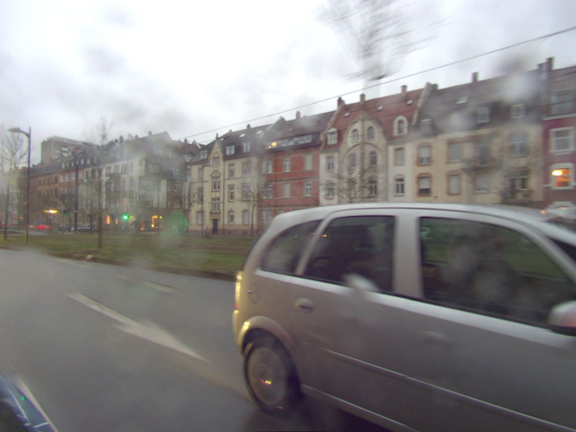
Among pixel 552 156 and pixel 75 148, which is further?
pixel 552 156

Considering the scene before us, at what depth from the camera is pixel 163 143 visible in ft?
254

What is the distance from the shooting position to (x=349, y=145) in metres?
44.0

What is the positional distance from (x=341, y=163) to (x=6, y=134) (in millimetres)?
32579

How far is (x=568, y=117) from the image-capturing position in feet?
101

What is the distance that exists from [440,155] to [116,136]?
3174 centimetres

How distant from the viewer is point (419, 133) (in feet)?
127

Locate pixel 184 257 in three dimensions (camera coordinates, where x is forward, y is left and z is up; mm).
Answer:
(11144, 3170, -1259)

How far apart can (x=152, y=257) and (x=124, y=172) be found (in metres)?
73.0

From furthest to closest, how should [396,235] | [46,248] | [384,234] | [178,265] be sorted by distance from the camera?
[46,248]
[178,265]
[384,234]
[396,235]

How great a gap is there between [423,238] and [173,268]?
9.18m

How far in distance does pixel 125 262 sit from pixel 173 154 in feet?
236

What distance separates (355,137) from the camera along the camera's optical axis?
43865 millimetres

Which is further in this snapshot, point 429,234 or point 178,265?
point 178,265

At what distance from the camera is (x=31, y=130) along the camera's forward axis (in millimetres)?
20298

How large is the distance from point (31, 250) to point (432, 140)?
35.8 metres

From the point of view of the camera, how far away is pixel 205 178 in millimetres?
61004

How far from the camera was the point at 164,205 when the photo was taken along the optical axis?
3047 inches

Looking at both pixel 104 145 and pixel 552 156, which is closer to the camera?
pixel 104 145

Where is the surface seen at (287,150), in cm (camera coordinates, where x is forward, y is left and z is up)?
(5019, 6, 891)

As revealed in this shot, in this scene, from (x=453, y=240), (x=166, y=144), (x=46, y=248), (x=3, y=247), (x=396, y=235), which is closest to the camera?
(x=453, y=240)

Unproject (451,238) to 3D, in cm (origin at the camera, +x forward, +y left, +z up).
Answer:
(198, -91, -12)

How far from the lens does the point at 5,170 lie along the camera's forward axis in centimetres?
2427
